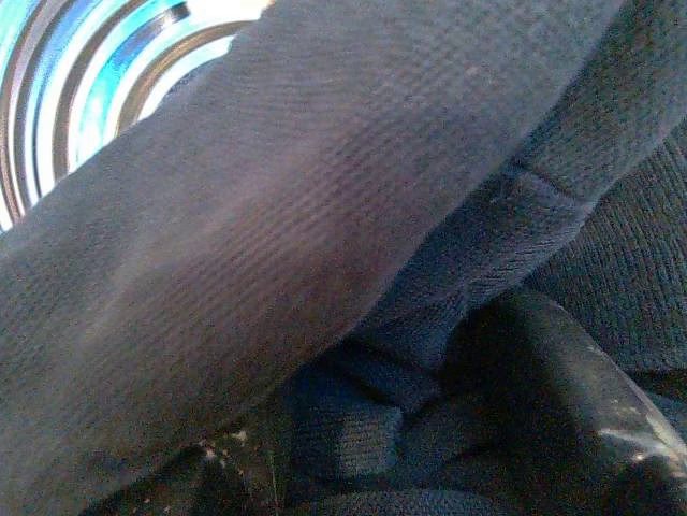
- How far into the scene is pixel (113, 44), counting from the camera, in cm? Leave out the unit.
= 40.8
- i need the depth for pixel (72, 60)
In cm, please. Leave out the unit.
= 40.4
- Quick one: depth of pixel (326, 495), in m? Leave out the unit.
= 0.080
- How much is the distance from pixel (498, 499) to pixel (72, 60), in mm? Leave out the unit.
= 488
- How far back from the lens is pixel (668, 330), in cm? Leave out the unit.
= 7.5
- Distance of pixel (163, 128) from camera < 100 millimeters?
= Yes
